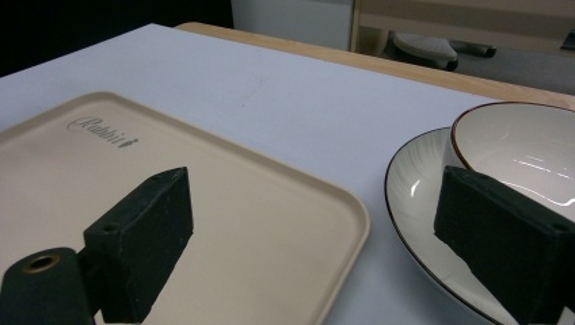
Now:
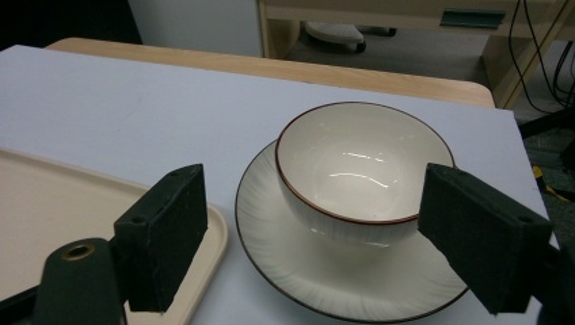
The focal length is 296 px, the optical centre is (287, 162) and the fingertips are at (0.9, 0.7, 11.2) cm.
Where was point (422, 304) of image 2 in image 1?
out of view
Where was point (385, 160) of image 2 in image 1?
[570, 176]
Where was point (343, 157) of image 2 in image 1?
[517, 165]
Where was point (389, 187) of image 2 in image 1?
[565, 206]
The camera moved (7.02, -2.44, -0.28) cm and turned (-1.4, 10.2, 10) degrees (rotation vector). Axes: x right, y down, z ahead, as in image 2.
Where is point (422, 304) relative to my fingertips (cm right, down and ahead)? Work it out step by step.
Same point in image 1: out of view, so can't triangulate
Estimated depth ≈ 17.1 cm
Right of the camera = (x − centre x) × depth / focal length = (422 − 287) × 17.1 / 296 = 7.8 cm
Down from the camera = (y − centre y) × depth / focal length = (304 − 162) × 17.1 / 296 = 8.2 cm
From the fingertips = (right, down, depth) − fingertips = (7.8, 8.2, 17.1) − (0.9, 0.7, 11.2) = (6.9, 7.5, 5.9) cm
Between the fingers? no
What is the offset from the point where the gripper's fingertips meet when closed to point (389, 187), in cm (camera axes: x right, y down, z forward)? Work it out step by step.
Same point in image 1: (565, 206)
Lens distortion: small
Corrected for the turn = (565, 206) rotated by (1.4, -10.2, -10) degrees = (481, 155)
Shift in x = 481 − 389 = 92 px
Pixels from centre = 481 − 287 = 194 px
Depth = (focal length × move right − pixels from centre × move ahead) / shift = (296 × 7.02 − 194 × (-0.28)) / 92 = (2077.92 − (-54.32)) / 92 = 2132.24 / 92 = 23.2 cm
Right of the camera = (x − centre x) × depth / focal length = (389 − 287) × 23.2 / 296 = 8.0 cm
Down from the camera = (y − centre y) × depth / focal length = (187 − 162) × 23.2 / 296 = 2.0 cm
From the fingertips = (right, down, depth) − fingertips = (8.0, 2.0, 23.2) − (0.9, 0.7, 11.2) = (7.1, 1.3, 12.0) cm
Between the fingers? no
